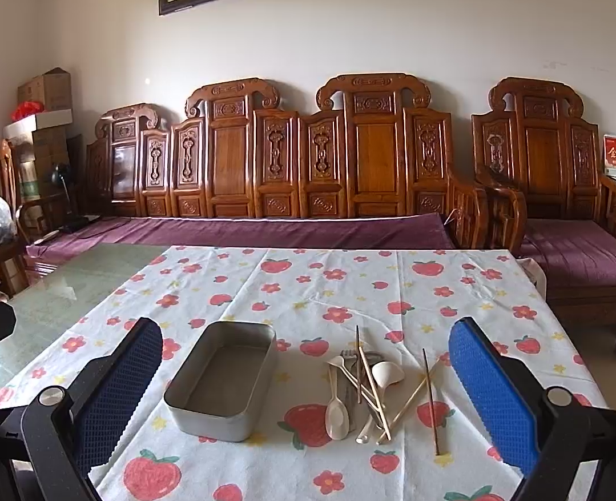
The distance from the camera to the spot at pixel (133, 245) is 109.6 centimetres.
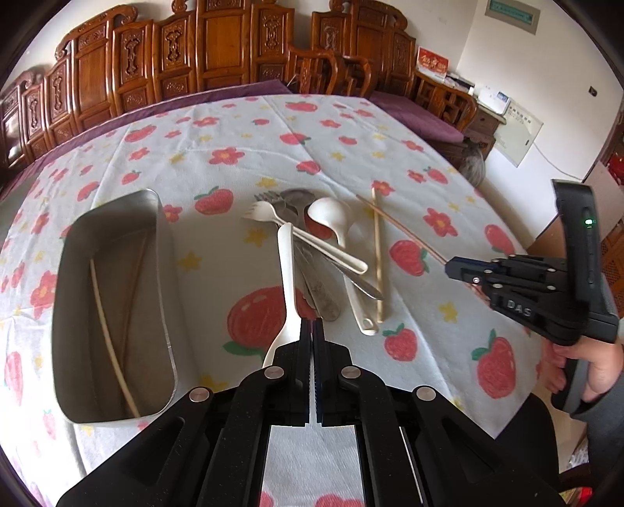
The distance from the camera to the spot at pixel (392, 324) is 20.9 centimetres.
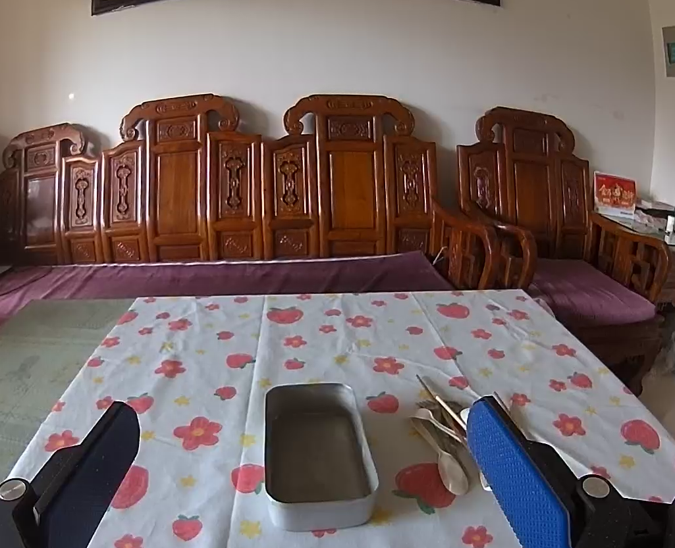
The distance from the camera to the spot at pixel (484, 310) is 90.7 centimetres.
